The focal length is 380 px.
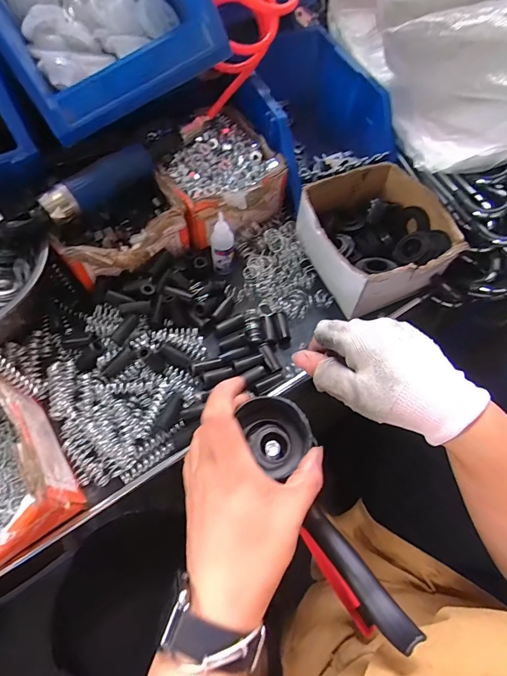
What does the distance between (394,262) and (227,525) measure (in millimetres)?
330

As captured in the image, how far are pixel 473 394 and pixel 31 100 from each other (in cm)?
46.0

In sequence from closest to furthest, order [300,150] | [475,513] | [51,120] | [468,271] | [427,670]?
1. [427,670]
2. [475,513]
3. [51,120]
4. [468,271]
5. [300,150]

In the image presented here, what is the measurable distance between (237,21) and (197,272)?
329 mm

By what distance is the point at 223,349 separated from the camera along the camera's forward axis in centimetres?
39.9

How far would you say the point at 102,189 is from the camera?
1.293ft

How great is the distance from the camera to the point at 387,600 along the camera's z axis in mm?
253

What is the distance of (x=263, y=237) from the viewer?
1.506ft

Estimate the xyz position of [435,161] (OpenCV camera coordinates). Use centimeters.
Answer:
(19.7, -19.1, 41.0)

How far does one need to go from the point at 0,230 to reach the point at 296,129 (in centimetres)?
47.7

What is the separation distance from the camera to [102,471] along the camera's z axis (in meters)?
0.332

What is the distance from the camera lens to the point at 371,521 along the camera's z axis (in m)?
0.486

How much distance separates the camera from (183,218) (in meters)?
0.411

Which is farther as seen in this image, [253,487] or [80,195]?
[80,195]

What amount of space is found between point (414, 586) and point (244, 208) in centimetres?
46.4

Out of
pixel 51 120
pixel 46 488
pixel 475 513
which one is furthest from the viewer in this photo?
pixel 51 120

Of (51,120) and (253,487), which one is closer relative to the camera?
(253,487)

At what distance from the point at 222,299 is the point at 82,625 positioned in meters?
0.394

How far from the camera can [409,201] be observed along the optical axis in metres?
0.459

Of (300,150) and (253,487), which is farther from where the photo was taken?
(300,150)

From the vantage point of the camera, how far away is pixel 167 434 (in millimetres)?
352

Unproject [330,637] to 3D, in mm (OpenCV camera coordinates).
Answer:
(73, 285, 360)

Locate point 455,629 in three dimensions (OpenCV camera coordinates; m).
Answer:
(0.137, 0.197, 0.257)
